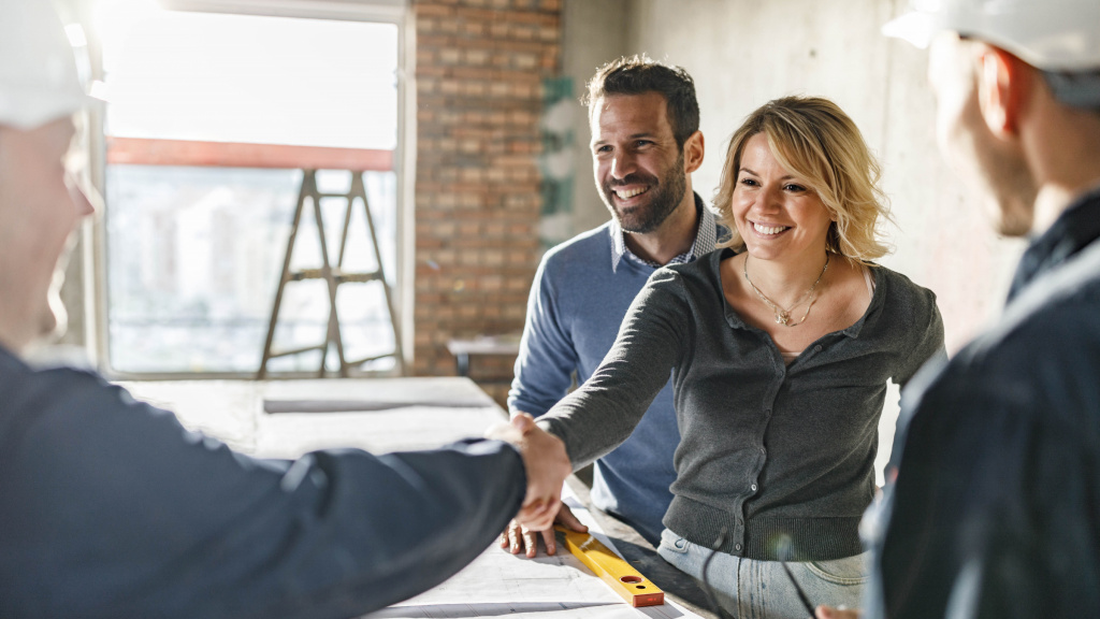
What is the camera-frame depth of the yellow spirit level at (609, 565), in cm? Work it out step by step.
Opposite edges: (556, 525), (656, 605)
Actual size across the line of sight ≈ 22.7 cm
Apparent size = √((656 − 556)² + (605 − 525)²) = 128 px
Focal length ≈ 840 px
Depth = focal length × actual size ÷ apparent size = 840 × 22.7 ÷ 128 = 149.0 cm
